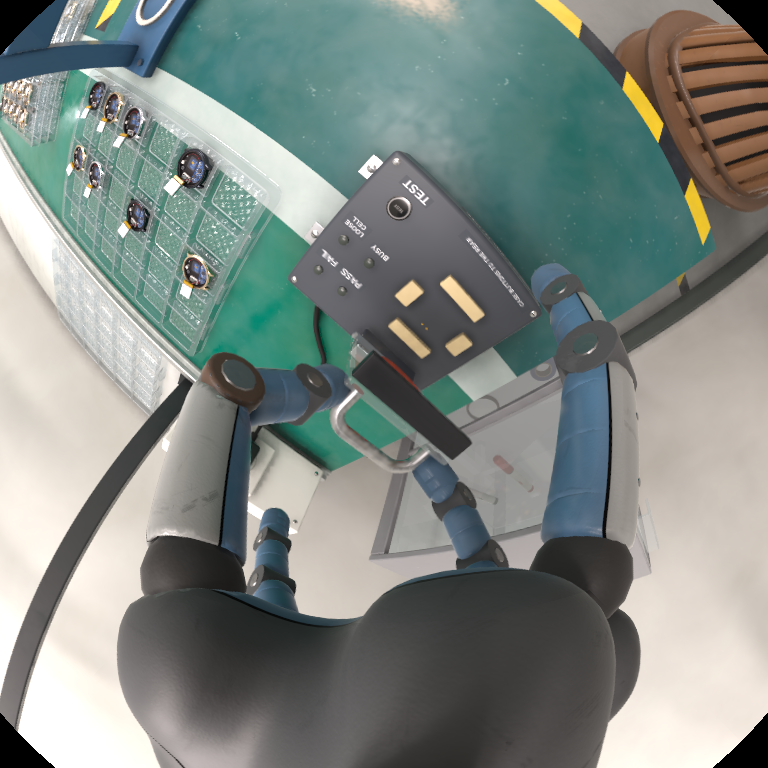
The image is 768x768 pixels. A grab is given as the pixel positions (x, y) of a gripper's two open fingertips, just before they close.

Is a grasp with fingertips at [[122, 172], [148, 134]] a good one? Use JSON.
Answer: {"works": false, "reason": "slips"}

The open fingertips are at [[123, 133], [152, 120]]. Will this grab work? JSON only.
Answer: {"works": true}

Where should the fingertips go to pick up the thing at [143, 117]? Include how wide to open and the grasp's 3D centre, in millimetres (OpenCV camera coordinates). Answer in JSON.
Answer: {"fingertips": [[135, 153], [141, 97]], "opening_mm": 73, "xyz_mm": [-284, -298, 173]}

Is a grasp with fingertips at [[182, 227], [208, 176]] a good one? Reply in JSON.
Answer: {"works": false, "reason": "finger_hits_object"}

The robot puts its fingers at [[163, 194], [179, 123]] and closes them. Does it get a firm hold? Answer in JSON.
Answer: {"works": false, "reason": "misses"}

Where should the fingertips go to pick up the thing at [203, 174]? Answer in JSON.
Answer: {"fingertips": [[193, 137], [197, 198]]}

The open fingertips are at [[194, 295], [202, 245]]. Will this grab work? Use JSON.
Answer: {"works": true}

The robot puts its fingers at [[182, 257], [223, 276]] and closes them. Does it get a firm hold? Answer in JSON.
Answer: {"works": true}

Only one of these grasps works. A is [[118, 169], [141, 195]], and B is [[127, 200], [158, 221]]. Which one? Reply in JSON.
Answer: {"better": "B", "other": "finger_hits_object"}

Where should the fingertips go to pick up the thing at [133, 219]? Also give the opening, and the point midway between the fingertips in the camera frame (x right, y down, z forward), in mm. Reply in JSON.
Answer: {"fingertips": [[128, 197], [150, 234]], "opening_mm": 69, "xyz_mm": [-310, -213, 255]}

